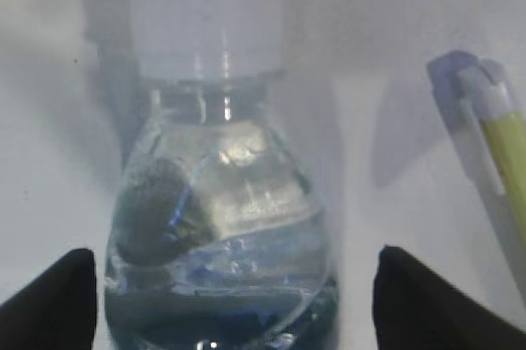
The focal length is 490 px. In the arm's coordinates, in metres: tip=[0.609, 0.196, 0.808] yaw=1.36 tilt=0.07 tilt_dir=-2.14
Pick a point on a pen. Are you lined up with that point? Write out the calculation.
Pen: pixel (491, 106)
Going straight down, the gripper lands at: (239, 222)
Gap right in the image ≈ 0.064 m
Gap up in the image ≈ 0.039 m
Image right, in the arm's axes = (cos(yaw), sin(yaw)) = (cos(1.36), sin(1.36)) = (0.209, 0.978)
Image up, in the arm's axes = (-sin(yaw), cos(yaw)) = (-0.978, 0.209)
Move = gap right · image right + gap up · image up = 0.064 · (0.209, 0.978) + 0.039 · (-0.978, 0.209) = (-0.025, 0.071) m
Target = tip + move = (0.609, 0.196) + (-0.025, 0.071) = (0.584, 0.267) m
Length of the move = √((-0.025)² + 0.071²) = 0.075 m
Lined up (within 0.02 m)? 0.075 ≥ 0.02, so no
